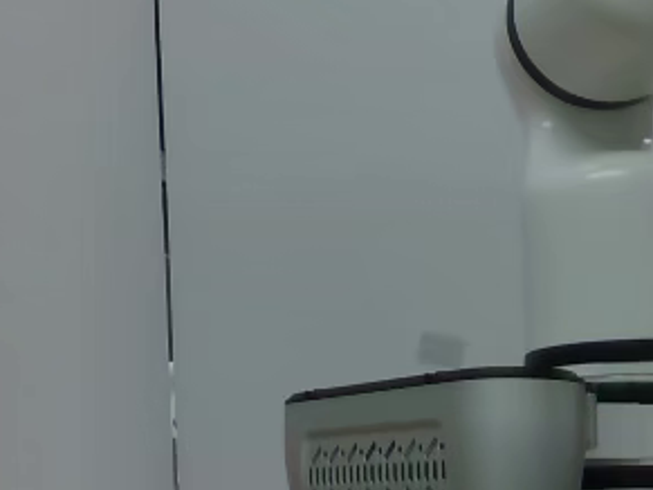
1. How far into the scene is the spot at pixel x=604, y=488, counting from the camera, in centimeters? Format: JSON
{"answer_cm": 41.9}
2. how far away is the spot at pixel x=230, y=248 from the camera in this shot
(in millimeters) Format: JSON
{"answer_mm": 953}
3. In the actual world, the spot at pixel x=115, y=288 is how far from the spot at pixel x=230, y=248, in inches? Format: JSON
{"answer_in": 3.7}
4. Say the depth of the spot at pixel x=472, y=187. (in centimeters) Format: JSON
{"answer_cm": 90.0}
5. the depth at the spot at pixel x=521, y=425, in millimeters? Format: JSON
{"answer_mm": 400}
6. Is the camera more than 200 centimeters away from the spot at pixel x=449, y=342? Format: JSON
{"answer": false}
